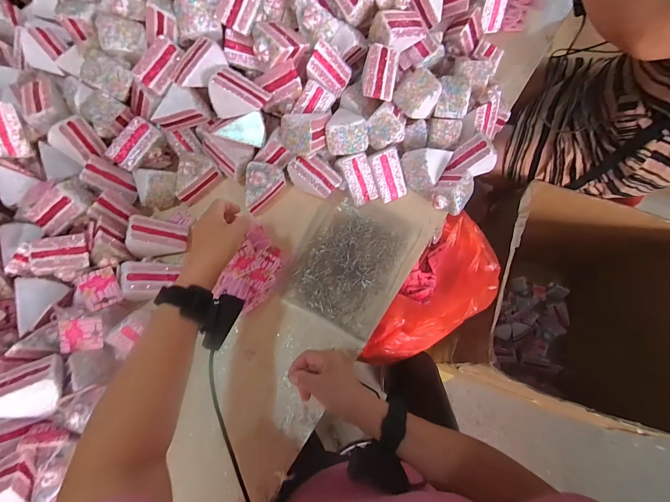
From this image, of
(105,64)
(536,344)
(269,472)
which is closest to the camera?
(269,472)

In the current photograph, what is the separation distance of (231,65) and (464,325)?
921 mm

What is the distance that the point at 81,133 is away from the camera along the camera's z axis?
0.532 metres

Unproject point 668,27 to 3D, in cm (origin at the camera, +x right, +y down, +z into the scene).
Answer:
(59.5, -39.9, 54.3)

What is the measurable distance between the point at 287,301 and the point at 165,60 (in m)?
0.457

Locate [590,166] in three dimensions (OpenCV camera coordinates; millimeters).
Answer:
(738, -245, 879)

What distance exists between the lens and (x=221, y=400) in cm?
47.6

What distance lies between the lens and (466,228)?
65.1 cm

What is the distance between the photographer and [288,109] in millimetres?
532

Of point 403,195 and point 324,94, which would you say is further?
point 403,195

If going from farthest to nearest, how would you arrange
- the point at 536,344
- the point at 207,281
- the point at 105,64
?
1. the point at 536,344
2. the point at 105,64
3. the point at 207,281

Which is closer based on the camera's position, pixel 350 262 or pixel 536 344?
pixel 350 262

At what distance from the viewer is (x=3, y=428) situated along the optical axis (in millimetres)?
430

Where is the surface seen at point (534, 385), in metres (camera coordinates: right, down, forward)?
(0.915, 0.616, 1.394)

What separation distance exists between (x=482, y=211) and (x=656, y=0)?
1.035 meters

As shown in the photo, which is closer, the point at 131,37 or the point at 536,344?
the point at 131,37

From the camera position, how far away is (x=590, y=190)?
3.111 feet

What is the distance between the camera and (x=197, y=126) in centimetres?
57.5

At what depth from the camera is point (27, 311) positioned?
17.97 inches

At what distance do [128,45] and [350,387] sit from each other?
673mm

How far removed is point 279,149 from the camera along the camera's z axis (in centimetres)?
53.7

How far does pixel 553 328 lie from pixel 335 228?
1469 mm

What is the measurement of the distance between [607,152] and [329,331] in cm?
95.8
